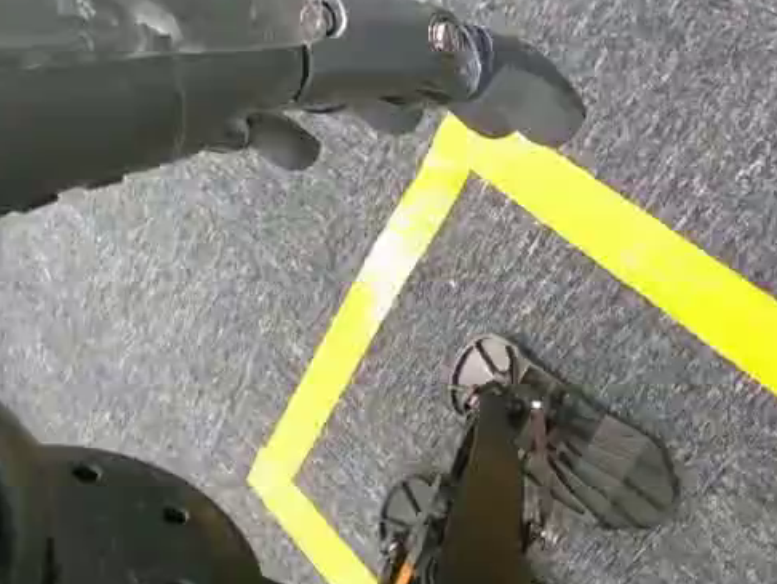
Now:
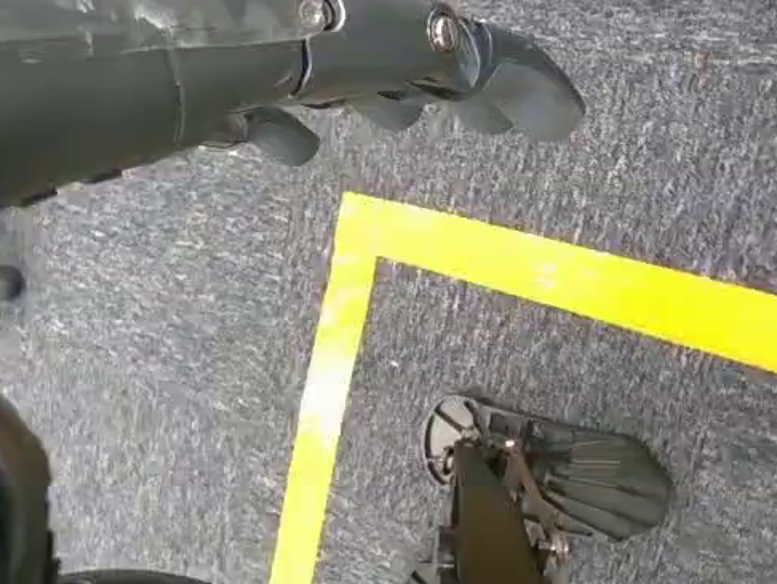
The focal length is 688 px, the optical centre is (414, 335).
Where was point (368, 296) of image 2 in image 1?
[449, 208]
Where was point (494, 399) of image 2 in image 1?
[537, 353]
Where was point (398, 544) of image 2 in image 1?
[398, 450]
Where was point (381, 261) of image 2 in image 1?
[473, 177]
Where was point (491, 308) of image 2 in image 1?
[566, 264]
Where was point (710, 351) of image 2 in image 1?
[770, 388]
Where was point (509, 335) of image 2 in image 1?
[574, 296]
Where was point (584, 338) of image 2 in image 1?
[648, 328]
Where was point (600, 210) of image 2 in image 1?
[715, 206]
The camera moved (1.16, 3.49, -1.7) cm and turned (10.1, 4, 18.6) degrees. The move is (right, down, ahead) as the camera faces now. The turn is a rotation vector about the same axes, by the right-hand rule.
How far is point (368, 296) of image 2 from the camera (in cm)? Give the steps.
In image 1: (449, 208)
Lens distortion: small
Corrected for the turn = (449, 208) rotated by (-10.1, -4, -18.6) degrees = (379, 332)
Parallax in y = 332 - 296 = 36 px
Pixels from centre = 332 - 335 = -3 px
Depth = (focal length * move down - pixels from centre * move ahead) / parallax = (688 * 3.49 - (-3) * (-1.7)) / 36 = (2401.12 - 5.1) / 36 = 2396.02 / 36 = 66.6 cm
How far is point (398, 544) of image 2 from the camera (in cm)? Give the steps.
In image 1: (398, 450)
Lens distortion: small
Corrected for the turn = (398, 450) rotated by (-10.1, -4, -18.6) degrees = (408, 585)
Parallax in y = 585 - 544 = 41 px
Pixels from centre = 585 - 335 = 250 px
Depth = (focal length * move down - pixels from centre * move ahead) / parallax = (688 * 3.49 - 250 * (-1.7)) / 41 = (2401.12 - (-425)) / 41 = 2826.12 / 41 = 68.9 cm
